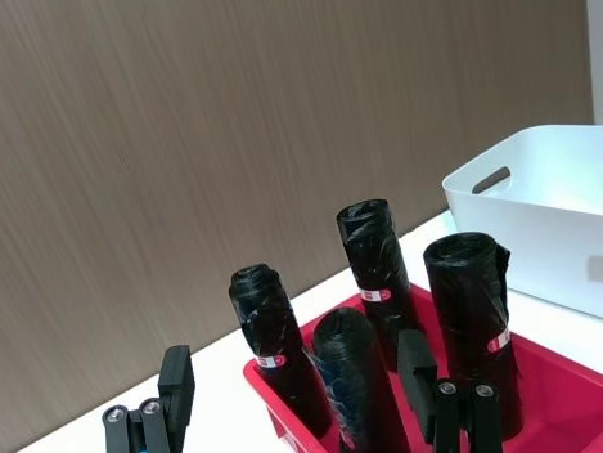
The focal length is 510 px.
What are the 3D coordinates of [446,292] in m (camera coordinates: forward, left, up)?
(0.345, -0.096, -0.043)

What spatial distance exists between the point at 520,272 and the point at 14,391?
52.7 cm

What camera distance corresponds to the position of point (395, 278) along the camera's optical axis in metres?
0.447

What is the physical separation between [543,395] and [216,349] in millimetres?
354

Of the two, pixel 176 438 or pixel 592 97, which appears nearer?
pixel 176 438

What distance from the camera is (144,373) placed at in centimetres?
57.9

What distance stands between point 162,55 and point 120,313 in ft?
0.914

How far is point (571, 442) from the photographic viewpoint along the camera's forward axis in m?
0.378

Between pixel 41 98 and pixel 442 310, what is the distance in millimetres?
403

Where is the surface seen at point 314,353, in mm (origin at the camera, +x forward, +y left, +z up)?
(298, -7, -72)

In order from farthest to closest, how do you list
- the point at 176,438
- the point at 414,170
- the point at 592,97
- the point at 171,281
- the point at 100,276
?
the point at 592,97 > the point at 414,170 > the point at 171,281 > the point at 100,276 > the point at 176,438

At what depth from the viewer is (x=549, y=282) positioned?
502 millimetres

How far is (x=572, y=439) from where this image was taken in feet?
1.239

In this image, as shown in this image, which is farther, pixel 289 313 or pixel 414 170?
pixel 414 170

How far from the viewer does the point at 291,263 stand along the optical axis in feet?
2.106

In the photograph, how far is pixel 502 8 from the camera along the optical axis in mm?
707

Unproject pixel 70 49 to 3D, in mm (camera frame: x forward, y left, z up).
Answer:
(465, 223, 170)

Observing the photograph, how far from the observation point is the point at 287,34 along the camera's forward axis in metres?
0.565

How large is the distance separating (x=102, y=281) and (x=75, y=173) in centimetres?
11.8

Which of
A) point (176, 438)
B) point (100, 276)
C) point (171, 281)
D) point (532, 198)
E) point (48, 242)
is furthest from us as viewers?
point (532, 198)

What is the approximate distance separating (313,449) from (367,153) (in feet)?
1.302

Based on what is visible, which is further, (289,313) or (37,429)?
(37,429)

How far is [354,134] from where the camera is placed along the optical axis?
64.0cm
